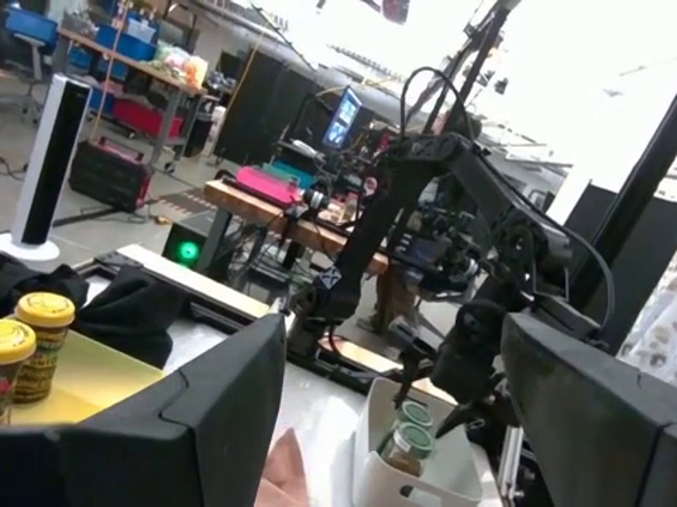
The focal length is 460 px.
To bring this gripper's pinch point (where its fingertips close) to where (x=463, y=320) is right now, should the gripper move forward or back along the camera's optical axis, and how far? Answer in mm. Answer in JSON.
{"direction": "forward", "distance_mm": 396}

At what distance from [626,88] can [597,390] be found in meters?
5.482

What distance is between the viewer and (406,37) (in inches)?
184.29

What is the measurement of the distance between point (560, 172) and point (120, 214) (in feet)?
14.291

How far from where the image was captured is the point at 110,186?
3557mm

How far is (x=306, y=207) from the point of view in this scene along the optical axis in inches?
78.41

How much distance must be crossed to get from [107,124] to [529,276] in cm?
518.4

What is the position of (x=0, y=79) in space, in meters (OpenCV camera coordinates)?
(-3.199, -1.650, 4.432)

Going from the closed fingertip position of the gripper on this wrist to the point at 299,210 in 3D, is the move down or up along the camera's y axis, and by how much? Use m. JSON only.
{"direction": "up", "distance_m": 0.200}

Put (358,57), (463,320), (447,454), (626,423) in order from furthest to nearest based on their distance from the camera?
(358,57) > (447,454) > (463,320) > (626,423)

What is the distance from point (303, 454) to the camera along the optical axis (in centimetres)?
58.7

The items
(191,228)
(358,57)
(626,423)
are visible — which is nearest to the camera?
(626,423)

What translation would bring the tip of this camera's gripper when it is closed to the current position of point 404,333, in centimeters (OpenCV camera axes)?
(6.2, 7.3, 42.2)

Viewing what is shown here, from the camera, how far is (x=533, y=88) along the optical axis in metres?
4.675

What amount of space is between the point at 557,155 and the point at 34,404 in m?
5.212

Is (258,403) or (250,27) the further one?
(250,27)

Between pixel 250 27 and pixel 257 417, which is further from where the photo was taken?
pixel 250 27

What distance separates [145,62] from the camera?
14.538 ft

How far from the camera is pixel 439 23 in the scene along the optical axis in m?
4.557

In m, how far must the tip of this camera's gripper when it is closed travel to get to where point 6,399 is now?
0.444

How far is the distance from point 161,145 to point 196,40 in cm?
134.0

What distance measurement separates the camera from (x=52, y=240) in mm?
2782

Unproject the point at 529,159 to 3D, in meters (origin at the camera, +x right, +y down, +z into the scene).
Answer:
(2.074, -1.017, 4.873)

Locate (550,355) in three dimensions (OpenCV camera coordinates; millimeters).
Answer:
(38, 18, 81)

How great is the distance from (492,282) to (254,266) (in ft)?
7.021

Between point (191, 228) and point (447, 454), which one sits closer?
point (447, 454)

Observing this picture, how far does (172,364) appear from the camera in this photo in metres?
0.653
